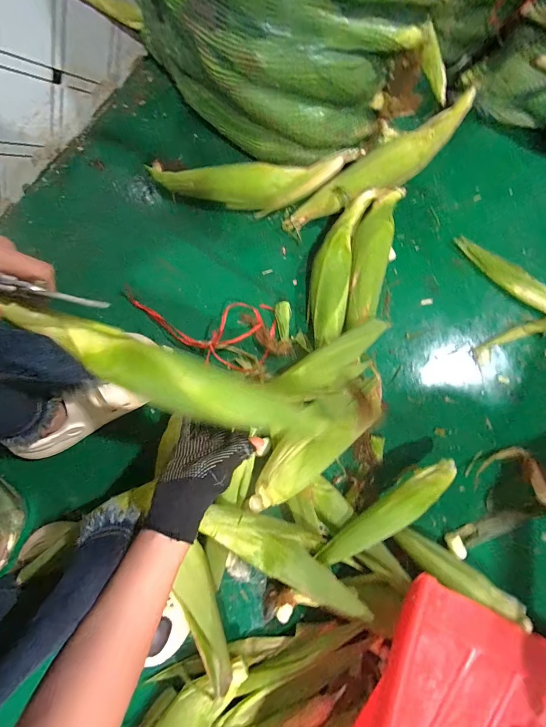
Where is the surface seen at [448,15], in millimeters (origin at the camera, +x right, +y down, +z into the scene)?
(319, -635, 596)

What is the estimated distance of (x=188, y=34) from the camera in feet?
1.50

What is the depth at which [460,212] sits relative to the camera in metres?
0.64

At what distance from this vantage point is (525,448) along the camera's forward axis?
1.753ft

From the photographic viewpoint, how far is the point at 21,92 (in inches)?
20.03

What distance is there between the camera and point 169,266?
59.8 centimetres

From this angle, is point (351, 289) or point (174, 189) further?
point (174, 189)

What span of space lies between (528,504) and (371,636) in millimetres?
319

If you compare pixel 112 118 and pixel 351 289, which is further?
pixel 112 118

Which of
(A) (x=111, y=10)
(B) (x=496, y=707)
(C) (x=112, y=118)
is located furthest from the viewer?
(C) (x=112, y=118)

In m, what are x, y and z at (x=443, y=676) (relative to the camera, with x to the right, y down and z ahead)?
(0.219, 0.403, 0.422)

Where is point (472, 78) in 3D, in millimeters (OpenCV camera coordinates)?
(393, -564, 648)

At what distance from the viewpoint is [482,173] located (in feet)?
2.14

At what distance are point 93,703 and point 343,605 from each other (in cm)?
29.4

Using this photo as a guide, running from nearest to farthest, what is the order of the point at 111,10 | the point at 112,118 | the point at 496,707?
the point at 496,707 < the point at 111,10 < the point at 112,118

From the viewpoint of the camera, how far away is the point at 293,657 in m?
0.43

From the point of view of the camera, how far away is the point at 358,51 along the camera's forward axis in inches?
17.96

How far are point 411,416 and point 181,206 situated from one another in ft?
1.83

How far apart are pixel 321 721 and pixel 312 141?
859 mm

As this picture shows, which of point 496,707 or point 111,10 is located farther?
point 111,10

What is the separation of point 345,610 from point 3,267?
538 millimetres

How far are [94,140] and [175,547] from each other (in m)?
0.75

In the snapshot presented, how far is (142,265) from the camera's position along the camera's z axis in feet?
1.95
